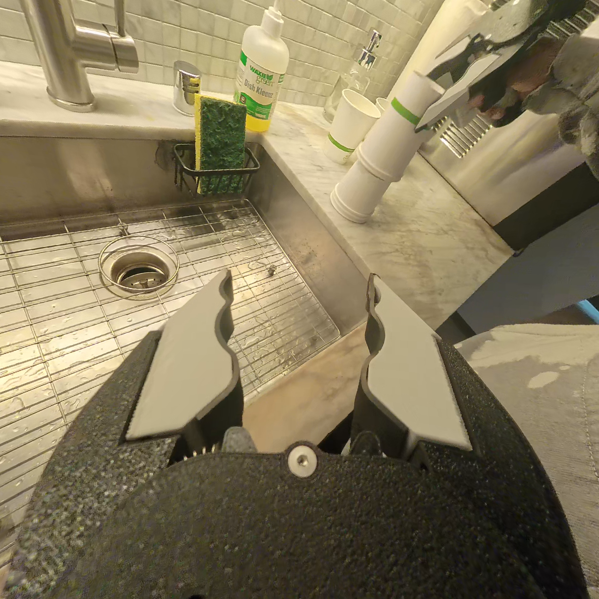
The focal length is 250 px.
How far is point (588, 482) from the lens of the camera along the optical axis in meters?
0.128

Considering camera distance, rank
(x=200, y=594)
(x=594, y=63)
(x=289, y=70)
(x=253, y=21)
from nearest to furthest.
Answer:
(x=200, y=594) < (x=594, y=63) < (x=253, y=21) < (x=289, y=70)

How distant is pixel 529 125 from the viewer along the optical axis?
0.626 meters

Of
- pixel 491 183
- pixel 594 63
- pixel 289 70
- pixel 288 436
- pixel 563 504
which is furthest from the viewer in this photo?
pixel 491 183

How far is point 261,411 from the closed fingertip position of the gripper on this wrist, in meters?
0.161

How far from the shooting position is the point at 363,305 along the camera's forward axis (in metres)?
0.466

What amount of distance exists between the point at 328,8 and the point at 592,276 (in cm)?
173.0

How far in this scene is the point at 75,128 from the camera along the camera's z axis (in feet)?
1.101

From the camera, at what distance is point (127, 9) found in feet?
1.172

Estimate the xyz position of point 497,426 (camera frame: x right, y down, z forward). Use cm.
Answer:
(4.9, 3.1, 6.2)

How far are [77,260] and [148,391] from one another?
47.9 cm

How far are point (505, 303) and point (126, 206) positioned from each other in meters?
2.042

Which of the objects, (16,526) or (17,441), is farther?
(17,441)

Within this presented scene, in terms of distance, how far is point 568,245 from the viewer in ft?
4.324

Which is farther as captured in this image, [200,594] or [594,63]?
[594,63]

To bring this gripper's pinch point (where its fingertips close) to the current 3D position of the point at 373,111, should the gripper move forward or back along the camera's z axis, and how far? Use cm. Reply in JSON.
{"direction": "forward", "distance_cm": 36.9}

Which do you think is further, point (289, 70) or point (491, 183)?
point (491, 183)

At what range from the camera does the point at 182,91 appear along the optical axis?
0.407 metres

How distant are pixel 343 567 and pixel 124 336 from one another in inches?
17.62

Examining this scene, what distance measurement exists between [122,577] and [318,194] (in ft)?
1.659

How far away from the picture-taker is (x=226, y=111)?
424mm

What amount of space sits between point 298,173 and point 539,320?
313.3 centimetres

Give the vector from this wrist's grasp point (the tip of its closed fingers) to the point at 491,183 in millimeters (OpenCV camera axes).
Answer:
(549, -318, 567)

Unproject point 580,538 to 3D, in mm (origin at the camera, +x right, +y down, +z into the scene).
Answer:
(129, 110, 116)

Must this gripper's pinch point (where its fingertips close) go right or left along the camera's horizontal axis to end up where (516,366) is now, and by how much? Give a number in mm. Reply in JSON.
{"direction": "right", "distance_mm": 177}

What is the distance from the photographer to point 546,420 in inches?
6.25

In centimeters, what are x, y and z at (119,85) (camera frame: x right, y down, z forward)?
(-28.8, -34.3, 40.3)
